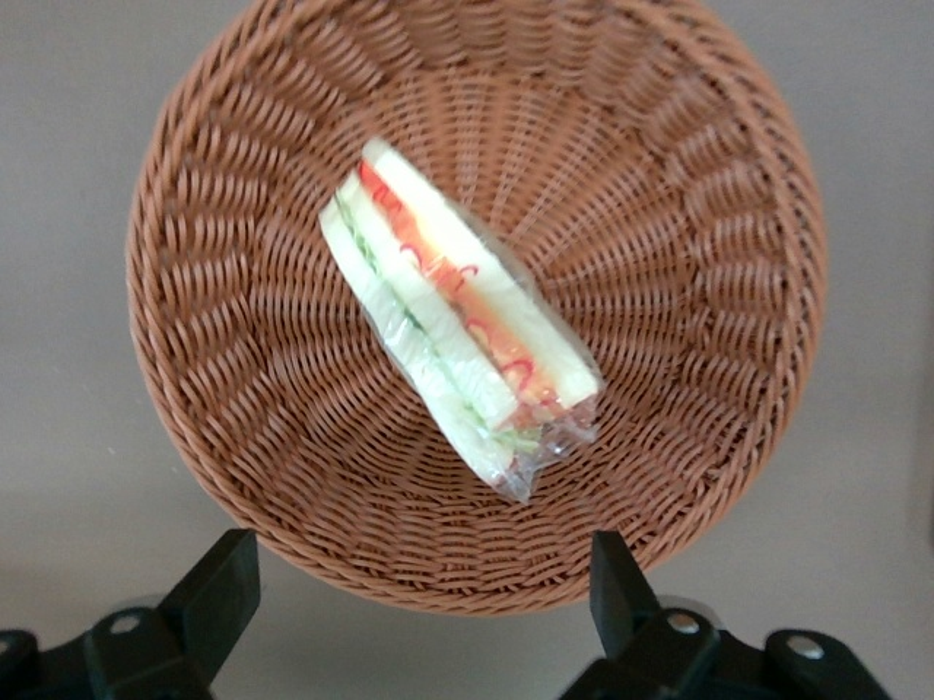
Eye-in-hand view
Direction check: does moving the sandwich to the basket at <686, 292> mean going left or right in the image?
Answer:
right
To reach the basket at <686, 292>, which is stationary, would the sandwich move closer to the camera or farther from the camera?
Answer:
farther
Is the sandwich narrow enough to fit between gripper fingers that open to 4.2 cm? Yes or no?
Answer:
No
